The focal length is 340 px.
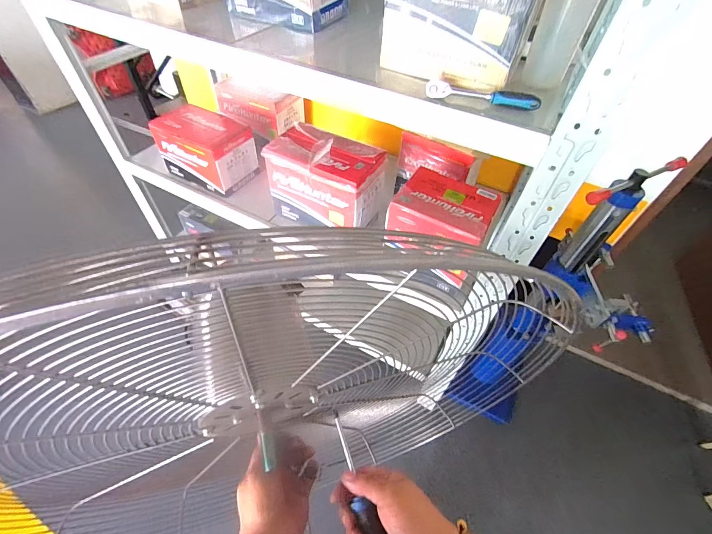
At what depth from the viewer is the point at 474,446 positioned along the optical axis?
1.407 metres

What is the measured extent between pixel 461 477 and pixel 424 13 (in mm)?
1494

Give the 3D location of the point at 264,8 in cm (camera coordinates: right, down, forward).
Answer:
(-21.4, -60.4, 80.2)

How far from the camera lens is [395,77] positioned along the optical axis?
0.672m

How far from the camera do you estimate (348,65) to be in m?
1.030

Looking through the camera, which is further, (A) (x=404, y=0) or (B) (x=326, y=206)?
(B) (x=326, y=206)

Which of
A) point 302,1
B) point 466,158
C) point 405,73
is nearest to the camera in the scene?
point 405,73

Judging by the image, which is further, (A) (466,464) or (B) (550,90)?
(A) (466,464)

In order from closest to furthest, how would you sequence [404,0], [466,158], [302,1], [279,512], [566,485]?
[279,512] → [404,0] → [302,1] → [466,158] → [566,485]

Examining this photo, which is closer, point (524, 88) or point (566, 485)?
point (524, 88)

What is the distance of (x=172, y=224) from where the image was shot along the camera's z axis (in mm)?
1512

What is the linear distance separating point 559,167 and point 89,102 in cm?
137.9

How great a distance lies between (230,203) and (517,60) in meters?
0.944

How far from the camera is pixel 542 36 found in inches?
24.36

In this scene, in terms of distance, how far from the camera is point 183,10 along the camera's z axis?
0.855m

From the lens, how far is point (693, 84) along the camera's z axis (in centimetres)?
91.3

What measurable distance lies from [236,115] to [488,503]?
1777mm

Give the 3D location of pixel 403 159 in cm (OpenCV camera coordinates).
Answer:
(15.3, -35.2, 111.9)

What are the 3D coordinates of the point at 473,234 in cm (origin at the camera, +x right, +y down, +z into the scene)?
(26.8, -7.5, 78.0)

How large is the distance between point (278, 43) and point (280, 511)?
37.34 inches

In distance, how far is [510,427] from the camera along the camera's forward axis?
1453 mm

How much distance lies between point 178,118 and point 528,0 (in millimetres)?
1038

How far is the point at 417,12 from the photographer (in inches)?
23.28
